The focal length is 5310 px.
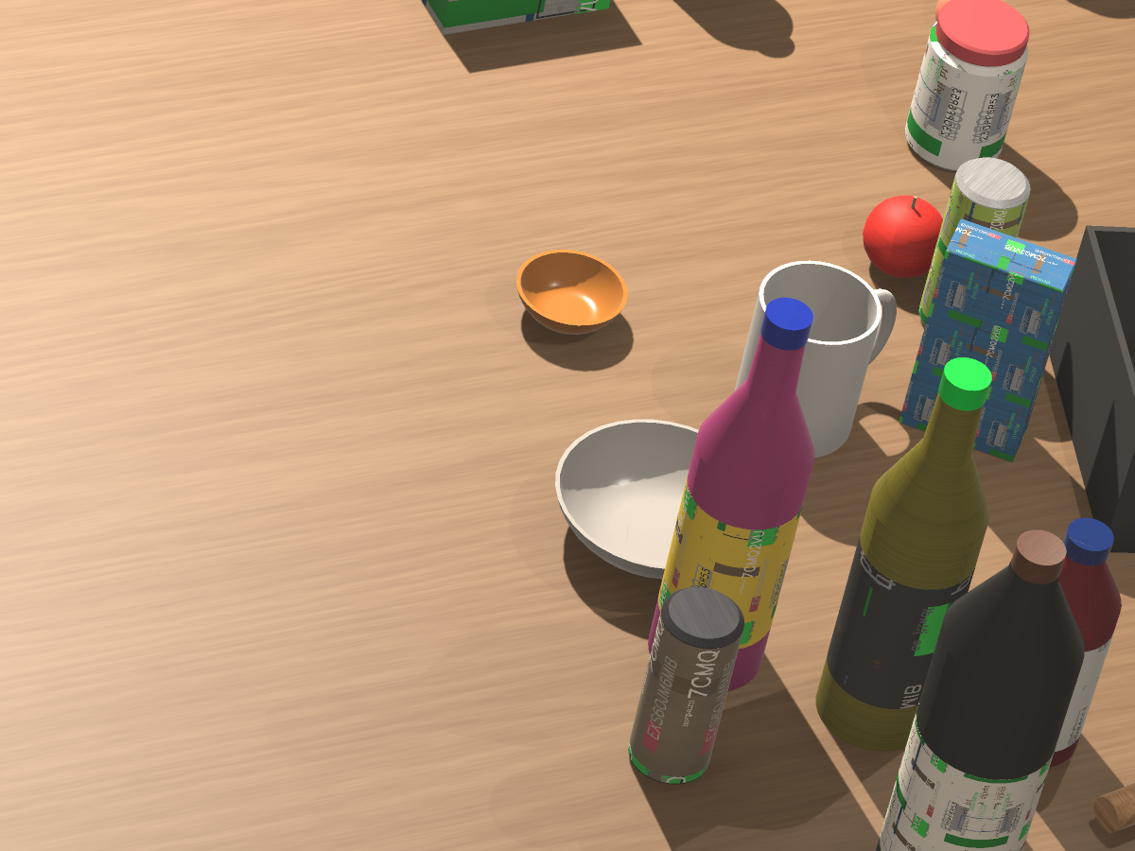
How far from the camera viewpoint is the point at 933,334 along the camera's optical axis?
3.62 metres

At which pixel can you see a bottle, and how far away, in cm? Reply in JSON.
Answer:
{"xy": [908, 571], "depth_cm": 333.8}

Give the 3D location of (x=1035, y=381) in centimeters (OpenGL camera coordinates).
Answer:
(31.9, 3.0, -361.9)

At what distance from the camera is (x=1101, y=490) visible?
362.6 cm

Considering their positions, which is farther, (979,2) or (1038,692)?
(979,2)

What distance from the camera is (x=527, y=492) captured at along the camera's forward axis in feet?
11.72

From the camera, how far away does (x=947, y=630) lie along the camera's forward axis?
3198mm

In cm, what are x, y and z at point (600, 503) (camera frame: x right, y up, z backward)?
(2.2, -5.2, -356.9)

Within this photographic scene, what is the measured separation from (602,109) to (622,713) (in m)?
0.61

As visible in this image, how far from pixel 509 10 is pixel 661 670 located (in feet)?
2.48

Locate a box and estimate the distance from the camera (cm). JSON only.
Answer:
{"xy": [992, 325], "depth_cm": 360.1}

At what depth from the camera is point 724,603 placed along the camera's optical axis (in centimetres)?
333.2

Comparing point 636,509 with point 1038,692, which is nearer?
point 1038,692

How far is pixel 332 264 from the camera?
12.170 ft

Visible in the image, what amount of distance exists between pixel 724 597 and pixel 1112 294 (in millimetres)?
519

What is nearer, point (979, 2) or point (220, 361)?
point (220, 361)

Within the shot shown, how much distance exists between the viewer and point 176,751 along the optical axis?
3.35m

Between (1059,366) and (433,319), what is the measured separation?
0.44 metres

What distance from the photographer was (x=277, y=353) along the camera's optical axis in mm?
3634
